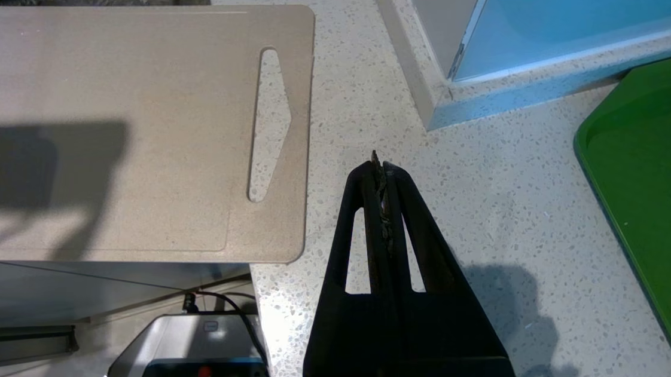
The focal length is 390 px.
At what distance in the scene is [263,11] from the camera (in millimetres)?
391

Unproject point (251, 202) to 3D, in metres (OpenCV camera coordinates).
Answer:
(-0.070, 0.012, 0.321)

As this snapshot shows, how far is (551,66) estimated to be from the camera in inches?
11.99

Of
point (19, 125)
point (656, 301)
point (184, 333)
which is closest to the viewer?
point (656, 301)

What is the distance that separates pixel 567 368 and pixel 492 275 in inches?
3.09

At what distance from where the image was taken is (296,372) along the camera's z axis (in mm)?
271

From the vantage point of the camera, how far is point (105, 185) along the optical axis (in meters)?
0.33

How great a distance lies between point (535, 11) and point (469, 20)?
4.5cm

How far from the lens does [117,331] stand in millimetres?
1078

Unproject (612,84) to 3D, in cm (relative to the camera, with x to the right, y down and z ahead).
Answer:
(25.6, -9.6, 34.7)

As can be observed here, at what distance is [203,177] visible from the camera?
1.083 feet

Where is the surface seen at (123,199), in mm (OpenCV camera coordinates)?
(-178, 9, 324)

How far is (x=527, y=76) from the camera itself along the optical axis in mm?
303

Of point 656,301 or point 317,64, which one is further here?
point 317,64

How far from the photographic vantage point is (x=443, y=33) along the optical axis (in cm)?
27.9

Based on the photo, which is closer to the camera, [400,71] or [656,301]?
[656,301]

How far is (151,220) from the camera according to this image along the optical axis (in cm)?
31.7

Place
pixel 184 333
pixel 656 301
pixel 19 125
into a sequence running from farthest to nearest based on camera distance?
pixel 184 333, pixel 19 125, pixel 656 301

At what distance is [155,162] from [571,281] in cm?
35.2

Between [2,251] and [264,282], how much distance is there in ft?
0.70

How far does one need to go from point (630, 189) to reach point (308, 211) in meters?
0.27

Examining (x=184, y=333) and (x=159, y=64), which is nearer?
(x=159, y=64)

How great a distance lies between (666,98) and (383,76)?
247 mm
